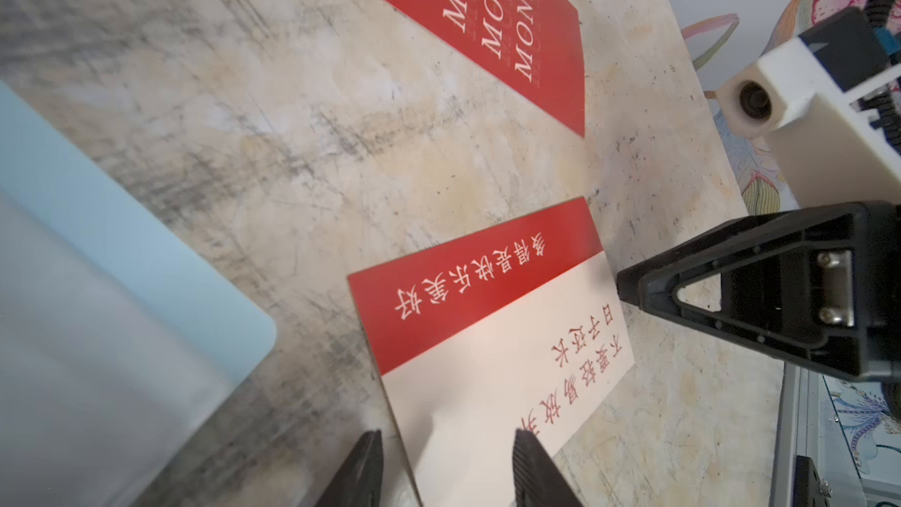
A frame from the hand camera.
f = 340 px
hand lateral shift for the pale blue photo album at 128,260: left 2.8 in
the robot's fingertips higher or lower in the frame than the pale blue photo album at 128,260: lower
